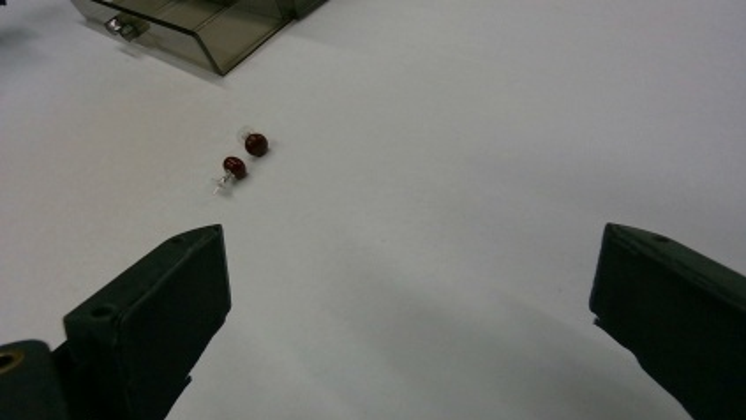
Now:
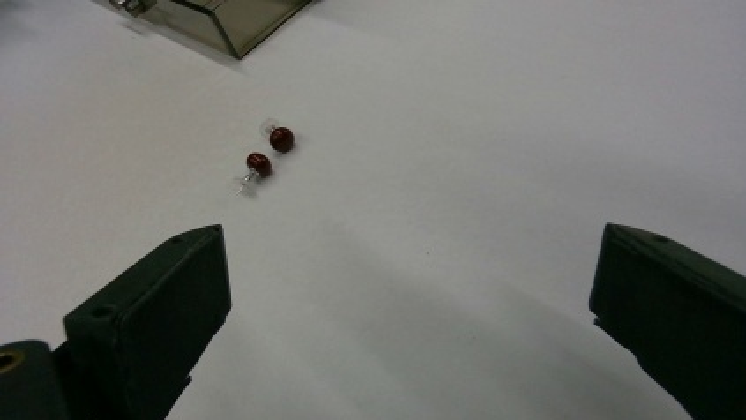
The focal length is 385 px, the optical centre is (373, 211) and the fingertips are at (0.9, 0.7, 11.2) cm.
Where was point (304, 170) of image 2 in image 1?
[278, 172]
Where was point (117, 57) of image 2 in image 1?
[112, 78]
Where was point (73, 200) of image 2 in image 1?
[66, 205]
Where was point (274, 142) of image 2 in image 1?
[249, 147]
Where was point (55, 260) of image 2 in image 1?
[48, 260]
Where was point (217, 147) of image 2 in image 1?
[199, 154]
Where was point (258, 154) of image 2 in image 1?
[233, 158]
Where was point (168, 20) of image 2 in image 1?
[159, 43]
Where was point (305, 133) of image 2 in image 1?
[280, 139]
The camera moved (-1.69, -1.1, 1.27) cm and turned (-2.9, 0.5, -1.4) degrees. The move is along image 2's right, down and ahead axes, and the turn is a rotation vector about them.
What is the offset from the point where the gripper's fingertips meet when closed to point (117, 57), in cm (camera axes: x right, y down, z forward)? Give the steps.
Same point in image 1: (112, 78)
Lens distortion: small, but the shift is too small to rely on once the turn is undone
Depth: about 25.9 cm
Right of the camera: about -17.4 cm
Down from the camera: about -10.5 cm
From the fingertips = (right, down, depth) - fingertips = (-17.4, -10.5, 25.9) - (0.9, 0.7, 11.2) = (-18.3, -11.2, 14.7) cm
Between the fingers? no
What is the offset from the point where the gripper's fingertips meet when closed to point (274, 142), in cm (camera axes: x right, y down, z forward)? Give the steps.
Same point in image 1: (249, 147)
Lens distortion: small
Corrected for the turn = (249, 147) rotated by (2.9, -0.5, 1.4) degrees = (246, 123)
Parallax in x = 246 - 274 = -28 px
Pixels from centre = 246 - 373 = -127 px
Depth = (focal length * move right - pixels from centre * move ahead) / parallax = (385 * (-1.69) - (-127) * 1.27) / (-28) = (-650.65 - (-161.29)) / (-28) = -489.36 / (-28) = 17.5 cm
Right of the camera = (x - centre x) * depth / focal length = (274 - 373) * 17.5 / 385 = -4.5 cm
Down from the camera = (y - centre y) * depth / focal length = (142 - 211) * 17.5 / 385 = -3.1 cm
From the fingertips = (right, down, depth) - fingertips = (-4.5, -3.1, 17.5) - (0.9, 0.7, 11.2) = (-5.4, -3.8, 6.3) cm
Between the fingers? no
